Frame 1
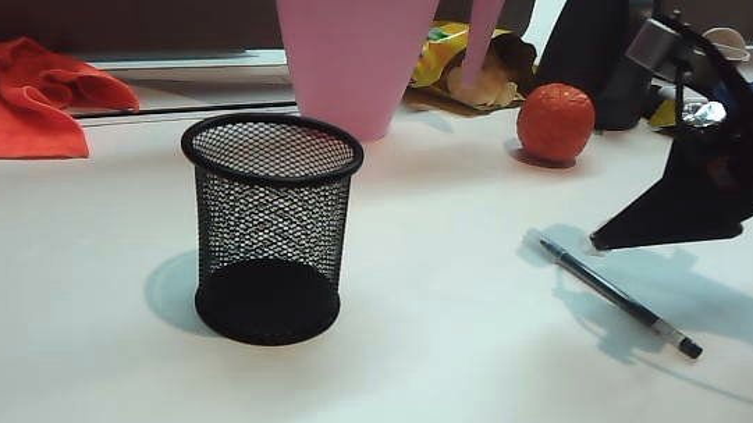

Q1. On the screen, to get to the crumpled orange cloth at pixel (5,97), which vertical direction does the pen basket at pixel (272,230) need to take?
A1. Up.

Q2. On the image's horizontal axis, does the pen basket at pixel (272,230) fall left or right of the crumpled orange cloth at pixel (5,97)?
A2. Right.

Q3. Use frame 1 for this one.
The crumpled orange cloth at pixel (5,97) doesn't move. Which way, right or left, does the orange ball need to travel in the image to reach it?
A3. Left.

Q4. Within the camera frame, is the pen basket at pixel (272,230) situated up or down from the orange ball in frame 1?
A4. Down.

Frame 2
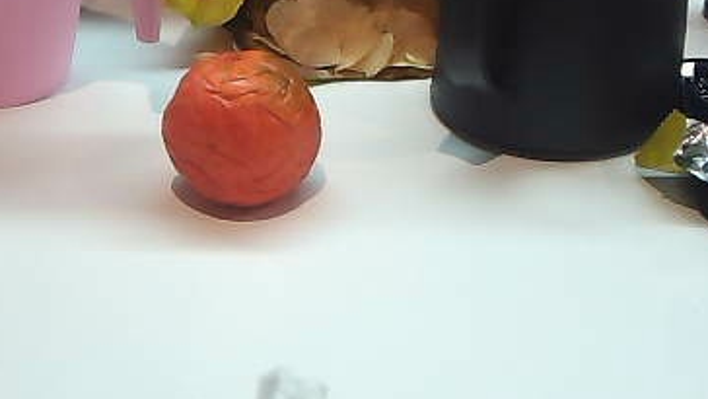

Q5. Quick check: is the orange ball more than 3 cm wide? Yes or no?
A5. Yes.

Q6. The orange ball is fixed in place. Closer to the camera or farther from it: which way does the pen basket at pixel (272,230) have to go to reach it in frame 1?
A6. Farther.

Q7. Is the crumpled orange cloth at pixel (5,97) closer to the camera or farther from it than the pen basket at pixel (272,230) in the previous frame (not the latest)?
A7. Farther.

